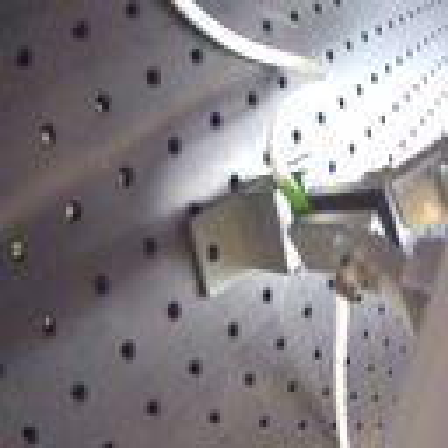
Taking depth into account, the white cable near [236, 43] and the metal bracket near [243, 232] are 0.069 metres apart.
